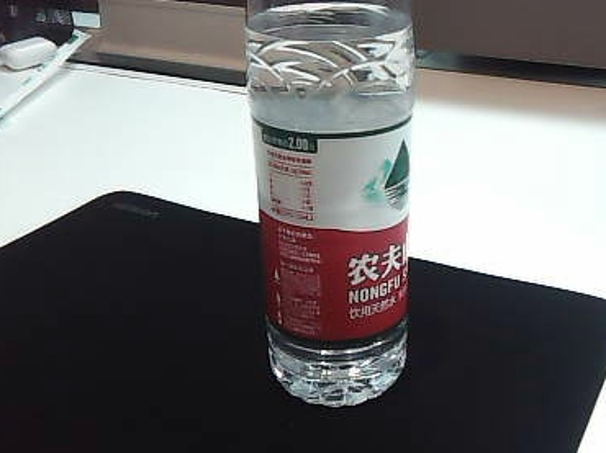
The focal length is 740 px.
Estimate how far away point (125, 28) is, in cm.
87.3
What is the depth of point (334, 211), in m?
0.283
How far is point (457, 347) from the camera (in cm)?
37.0
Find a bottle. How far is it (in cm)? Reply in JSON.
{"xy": [328, 2], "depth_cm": 25.5}
